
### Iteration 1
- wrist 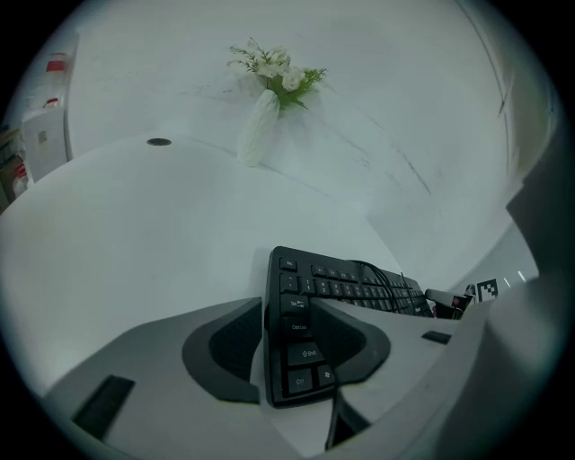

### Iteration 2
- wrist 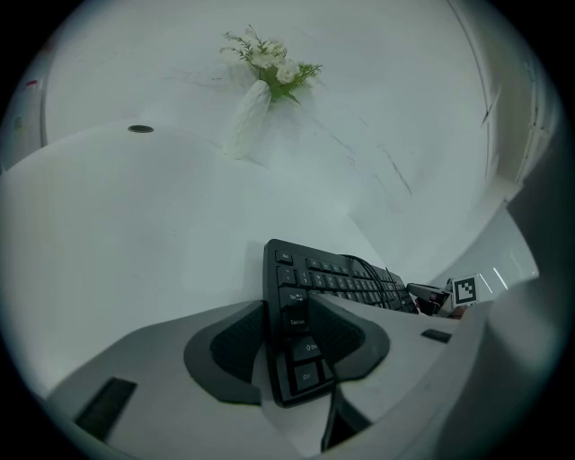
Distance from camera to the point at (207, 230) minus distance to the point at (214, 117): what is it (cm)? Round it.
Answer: -13 centimeters
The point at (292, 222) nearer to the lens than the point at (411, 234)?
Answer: yes
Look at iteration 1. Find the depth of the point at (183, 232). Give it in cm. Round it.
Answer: 16 centimeters
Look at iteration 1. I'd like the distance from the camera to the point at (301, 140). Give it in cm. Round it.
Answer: 38 centimeters
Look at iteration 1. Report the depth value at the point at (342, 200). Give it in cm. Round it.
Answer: 53 centimeters
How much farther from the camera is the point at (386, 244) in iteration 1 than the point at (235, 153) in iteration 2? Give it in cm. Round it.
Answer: 40 centimeters
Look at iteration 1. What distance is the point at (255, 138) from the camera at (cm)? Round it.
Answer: 31 centimeters
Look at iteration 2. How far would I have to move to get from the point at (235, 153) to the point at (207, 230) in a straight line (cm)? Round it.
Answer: 27 centimeters
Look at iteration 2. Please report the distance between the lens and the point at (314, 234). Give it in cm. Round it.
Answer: 31 centimeters
